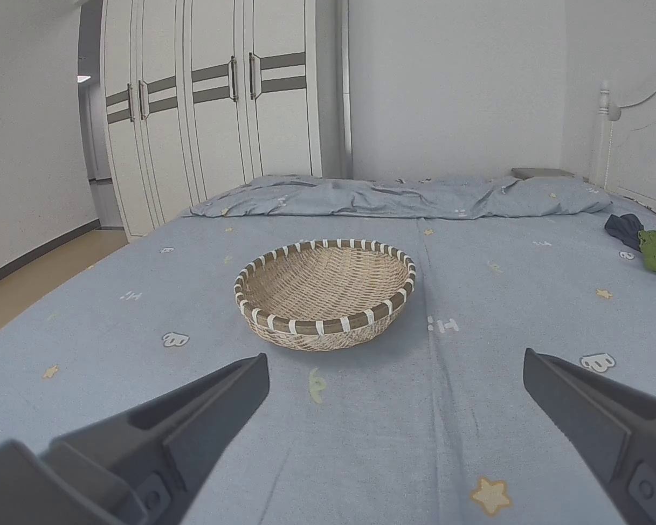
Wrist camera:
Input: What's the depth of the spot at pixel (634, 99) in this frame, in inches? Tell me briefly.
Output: Measured from the camera, the spot at pixel (634, 99) is 24.3 in away.
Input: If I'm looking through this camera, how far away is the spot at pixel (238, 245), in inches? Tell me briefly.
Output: From where the picture was taken, the spot at pixel (238, 245) is about 30.2 in away.
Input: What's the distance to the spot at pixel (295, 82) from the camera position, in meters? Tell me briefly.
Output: The depth of the spot at pixel (295, 82) is 1.227 m.
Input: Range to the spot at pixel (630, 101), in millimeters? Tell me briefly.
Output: The z-distance from the camera to the spot at pixel (630, 101) is 648 mm.
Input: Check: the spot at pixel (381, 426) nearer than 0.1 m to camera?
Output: No.
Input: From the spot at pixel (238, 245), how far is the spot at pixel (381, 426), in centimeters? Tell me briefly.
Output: distance from the spot at pixel (238, 245) to the spot at pixel (381, 426) is roughly 61.1 cm
